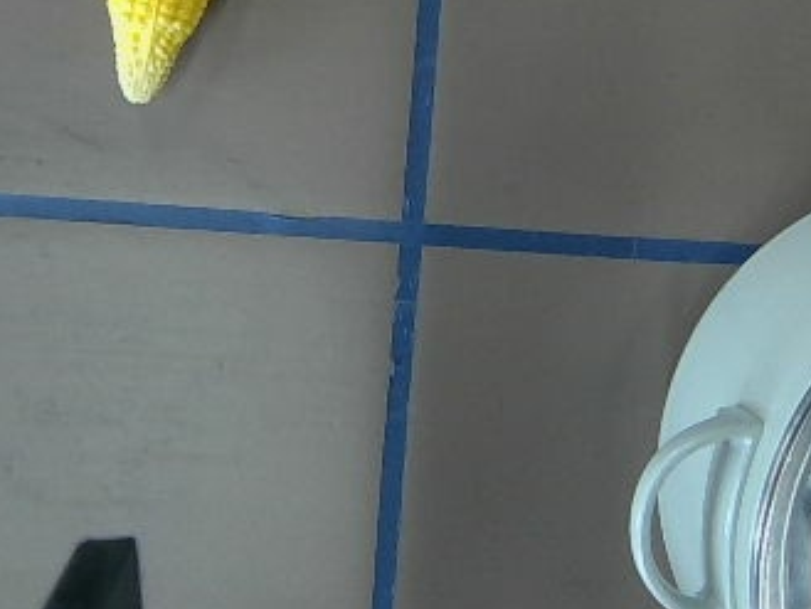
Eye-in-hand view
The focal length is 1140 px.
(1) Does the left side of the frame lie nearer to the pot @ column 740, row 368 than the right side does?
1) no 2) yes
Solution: 1)
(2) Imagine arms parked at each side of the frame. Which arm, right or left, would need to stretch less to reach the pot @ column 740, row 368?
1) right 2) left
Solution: 1)
